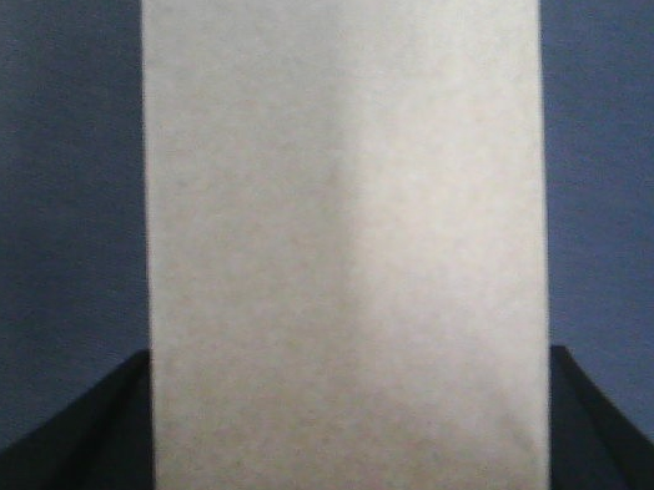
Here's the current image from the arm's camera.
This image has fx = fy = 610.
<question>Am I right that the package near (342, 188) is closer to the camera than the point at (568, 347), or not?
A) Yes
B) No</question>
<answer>A</answer>
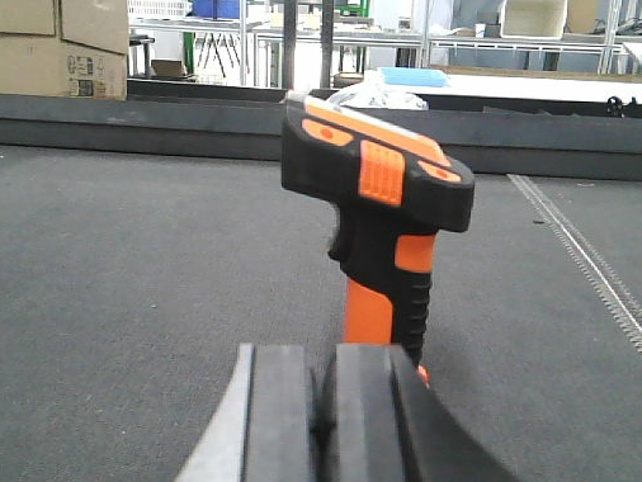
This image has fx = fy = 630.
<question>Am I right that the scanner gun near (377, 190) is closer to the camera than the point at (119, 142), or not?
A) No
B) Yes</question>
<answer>B</answer>
